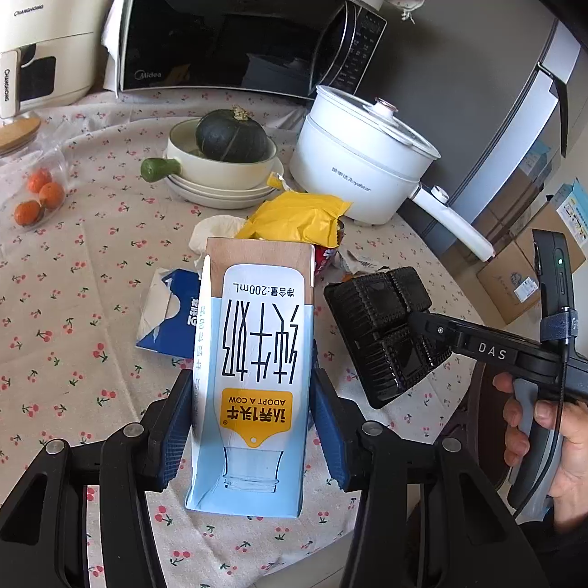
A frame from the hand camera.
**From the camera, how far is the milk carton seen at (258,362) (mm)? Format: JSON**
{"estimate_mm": 102}

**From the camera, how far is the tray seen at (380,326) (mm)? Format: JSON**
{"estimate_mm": 200}

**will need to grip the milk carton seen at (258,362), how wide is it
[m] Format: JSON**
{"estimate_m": 0.044}

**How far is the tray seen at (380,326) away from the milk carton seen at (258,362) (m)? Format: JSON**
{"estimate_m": 0.137}

